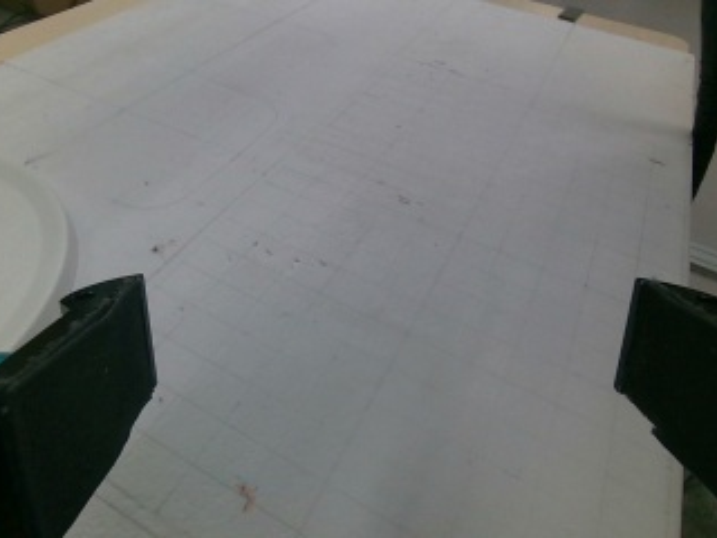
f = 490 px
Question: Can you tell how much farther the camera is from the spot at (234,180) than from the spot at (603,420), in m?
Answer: 0.086 m

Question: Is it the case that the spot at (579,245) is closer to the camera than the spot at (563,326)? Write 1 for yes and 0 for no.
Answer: 0

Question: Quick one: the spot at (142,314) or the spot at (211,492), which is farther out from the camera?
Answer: The spot at (211,492)

